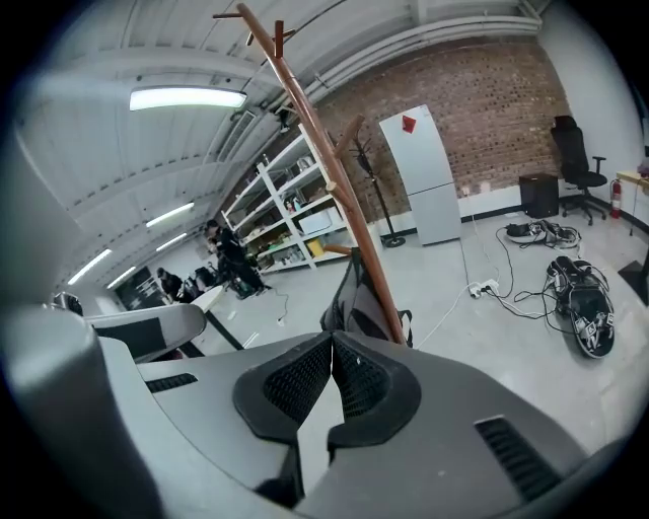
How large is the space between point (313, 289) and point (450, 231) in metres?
1.800

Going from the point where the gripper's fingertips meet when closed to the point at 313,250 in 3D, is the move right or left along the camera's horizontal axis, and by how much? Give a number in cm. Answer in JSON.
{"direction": "left", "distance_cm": 31.5}

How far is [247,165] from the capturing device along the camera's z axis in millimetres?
2764

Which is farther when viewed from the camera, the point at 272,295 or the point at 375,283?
the point at 272,295

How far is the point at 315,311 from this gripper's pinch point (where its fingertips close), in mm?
1531

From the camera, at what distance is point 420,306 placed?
3.352 feet

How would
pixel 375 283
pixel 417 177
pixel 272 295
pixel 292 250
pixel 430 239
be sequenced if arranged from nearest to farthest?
pixel 375 283
pixel 417 177
pixel 430 239
pixel 272 295
pixel 292 250

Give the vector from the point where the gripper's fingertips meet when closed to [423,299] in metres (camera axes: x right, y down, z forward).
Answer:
(0.698, 0.253, 0.957)

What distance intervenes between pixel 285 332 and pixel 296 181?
73.14 inches

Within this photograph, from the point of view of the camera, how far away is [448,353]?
63.1cm

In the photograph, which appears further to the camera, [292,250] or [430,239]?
[292,250]

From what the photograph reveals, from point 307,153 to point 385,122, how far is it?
1.356 m

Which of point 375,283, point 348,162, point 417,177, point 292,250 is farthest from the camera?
point 292,250

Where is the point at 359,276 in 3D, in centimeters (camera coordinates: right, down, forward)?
(5.7, 3.6, 32.8)

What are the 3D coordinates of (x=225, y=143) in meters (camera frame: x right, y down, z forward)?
(-1.710, -1.850, 1.786)

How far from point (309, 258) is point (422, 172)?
79.31 inches

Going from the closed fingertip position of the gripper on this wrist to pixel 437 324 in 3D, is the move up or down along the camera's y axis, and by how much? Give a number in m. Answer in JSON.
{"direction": "down", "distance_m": 0.360}

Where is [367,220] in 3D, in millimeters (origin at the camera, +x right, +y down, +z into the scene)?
(550, -633, 2391)

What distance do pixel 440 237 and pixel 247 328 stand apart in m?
2.625

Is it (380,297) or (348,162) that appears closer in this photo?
(380,297)

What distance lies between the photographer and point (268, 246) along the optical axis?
312.5cm

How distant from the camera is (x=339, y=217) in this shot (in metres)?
2.123

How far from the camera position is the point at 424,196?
140.3 centimetres

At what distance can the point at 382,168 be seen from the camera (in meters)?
1.902

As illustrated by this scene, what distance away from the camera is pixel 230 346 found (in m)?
1.619

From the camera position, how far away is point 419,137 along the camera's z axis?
1.117 meters

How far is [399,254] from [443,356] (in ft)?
4.375
